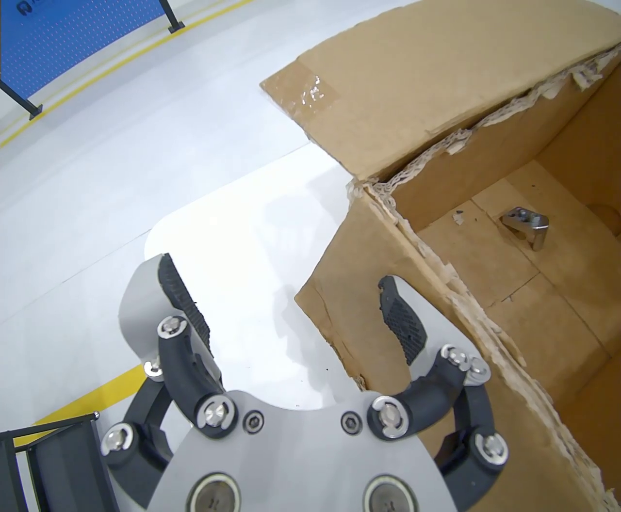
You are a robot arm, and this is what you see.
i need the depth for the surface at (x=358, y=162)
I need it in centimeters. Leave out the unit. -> 12.4
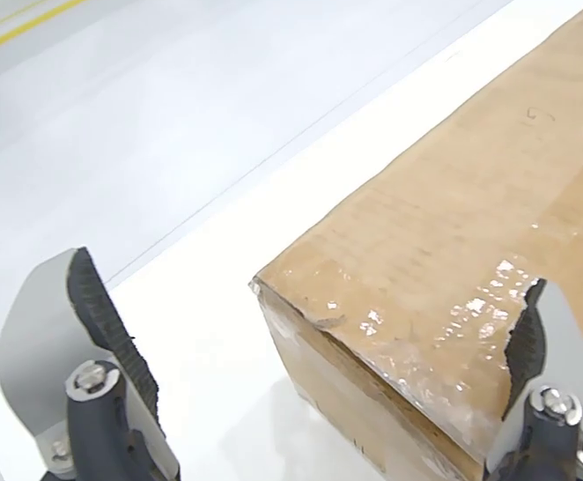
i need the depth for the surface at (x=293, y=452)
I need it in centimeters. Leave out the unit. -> 28.7
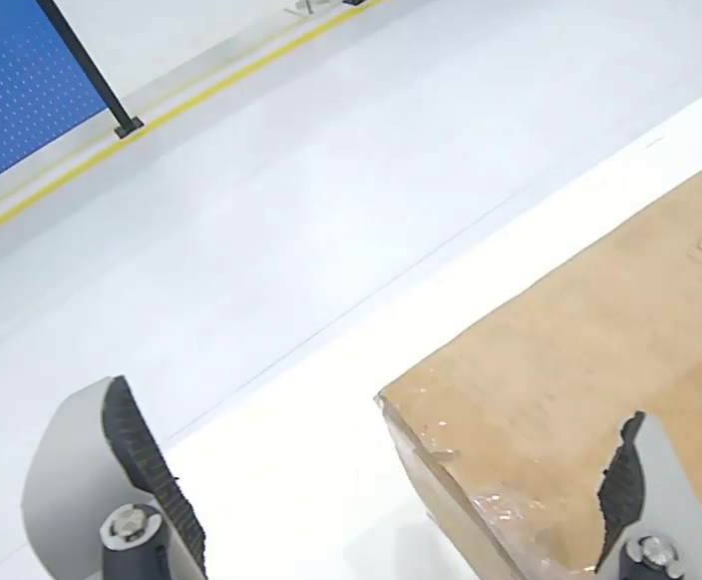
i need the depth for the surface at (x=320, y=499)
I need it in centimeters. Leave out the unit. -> 34.6
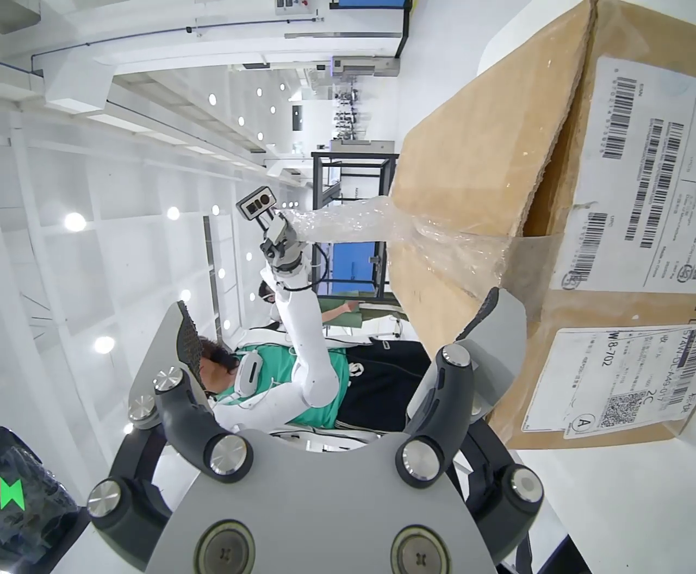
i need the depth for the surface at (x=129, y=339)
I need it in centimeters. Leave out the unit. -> 354.8
